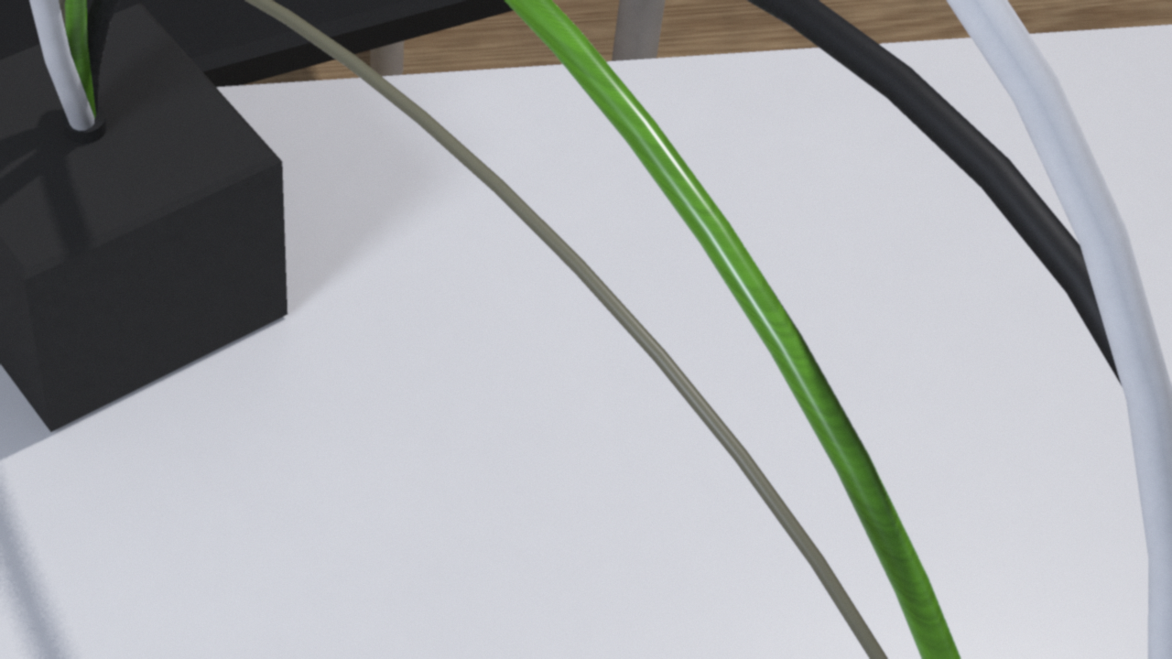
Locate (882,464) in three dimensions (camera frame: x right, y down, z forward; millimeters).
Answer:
(99, 45, 715)

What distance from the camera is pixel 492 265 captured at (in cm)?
75.6

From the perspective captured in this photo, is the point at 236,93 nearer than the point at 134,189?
No

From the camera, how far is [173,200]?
0.657 meters

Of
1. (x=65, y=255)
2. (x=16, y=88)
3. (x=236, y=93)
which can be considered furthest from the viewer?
(x=236, y=93)

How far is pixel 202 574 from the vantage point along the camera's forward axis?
66.5cm

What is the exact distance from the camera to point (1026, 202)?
0.400 m

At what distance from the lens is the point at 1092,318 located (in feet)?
1.286

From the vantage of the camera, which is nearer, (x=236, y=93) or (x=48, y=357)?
(x=48, y=357)

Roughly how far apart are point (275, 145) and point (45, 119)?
0.124m

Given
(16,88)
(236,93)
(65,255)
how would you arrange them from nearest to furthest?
(65,255), (16,88), (236,93)

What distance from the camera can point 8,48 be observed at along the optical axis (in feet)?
3.785

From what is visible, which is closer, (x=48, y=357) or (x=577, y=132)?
(x=48, y=357)

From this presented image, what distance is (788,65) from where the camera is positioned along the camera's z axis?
0.835 m

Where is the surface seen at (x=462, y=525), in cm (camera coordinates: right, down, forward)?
(-3.9, 6.3, 68.5)

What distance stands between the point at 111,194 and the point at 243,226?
0.046 m

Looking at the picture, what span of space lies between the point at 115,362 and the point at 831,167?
0.277m

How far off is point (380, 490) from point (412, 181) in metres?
0.137

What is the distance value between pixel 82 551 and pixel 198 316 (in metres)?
0.086

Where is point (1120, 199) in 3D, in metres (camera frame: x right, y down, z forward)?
(0.200, -0.048, 0.804)

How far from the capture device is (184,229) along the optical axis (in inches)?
26.22

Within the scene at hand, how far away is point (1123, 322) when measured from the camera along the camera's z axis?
340mm

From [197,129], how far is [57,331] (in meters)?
0.077
